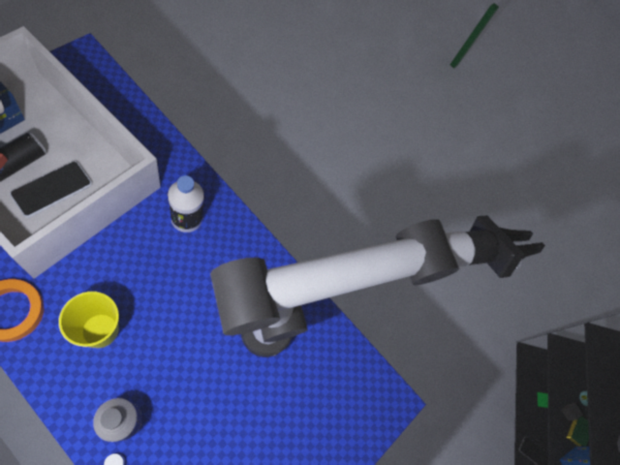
Looking through the camera, the cup at (89, 320) is about 906 mm away.
From the lens, the point at (99, 180) is about 1014 mm away.
Between the bottle at (186, 204) and the point at (172, 98), the one lying at greater depth is the point at (172, 98).
